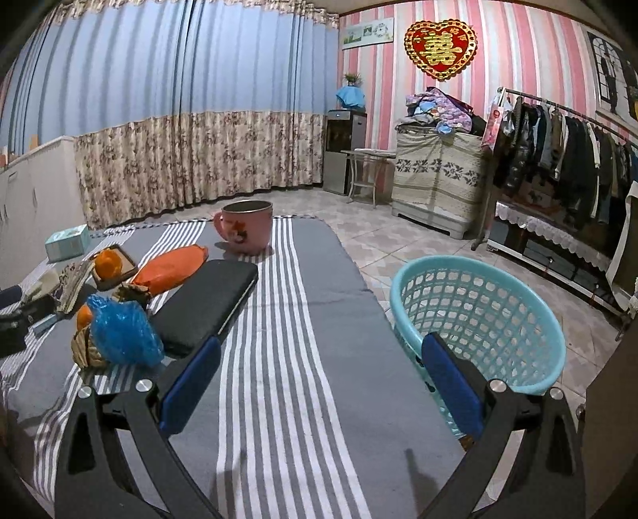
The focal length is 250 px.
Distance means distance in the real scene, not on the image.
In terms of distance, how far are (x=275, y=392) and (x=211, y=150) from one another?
98.63 inches

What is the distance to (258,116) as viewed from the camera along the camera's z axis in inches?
88.08

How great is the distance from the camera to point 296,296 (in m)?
0.277

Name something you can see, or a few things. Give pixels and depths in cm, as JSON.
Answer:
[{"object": "blue bag", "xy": [119, 331], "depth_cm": 13.7}, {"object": "teal basket", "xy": [478, 319], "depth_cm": 34.5}]

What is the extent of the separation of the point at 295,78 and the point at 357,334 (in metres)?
2.975

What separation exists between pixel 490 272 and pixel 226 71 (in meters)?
2.678

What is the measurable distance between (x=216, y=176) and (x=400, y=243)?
188.4 centimetres

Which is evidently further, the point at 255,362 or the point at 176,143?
the point at 176,143

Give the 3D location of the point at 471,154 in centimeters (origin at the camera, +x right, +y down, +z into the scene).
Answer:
(115.0, -81.5, 147.8)

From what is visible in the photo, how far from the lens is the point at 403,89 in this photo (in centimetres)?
205.9

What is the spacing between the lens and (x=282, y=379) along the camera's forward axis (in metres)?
0.177

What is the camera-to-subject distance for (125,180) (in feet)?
5.288

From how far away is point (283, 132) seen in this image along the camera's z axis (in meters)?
2.500

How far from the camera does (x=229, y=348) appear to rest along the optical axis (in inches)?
7.95

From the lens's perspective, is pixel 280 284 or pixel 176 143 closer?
pixel 280 284

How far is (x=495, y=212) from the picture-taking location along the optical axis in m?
1.547

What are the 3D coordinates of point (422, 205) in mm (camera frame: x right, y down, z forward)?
(871, -480, 1929)

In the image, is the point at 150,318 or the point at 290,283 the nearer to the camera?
the point at 150,318
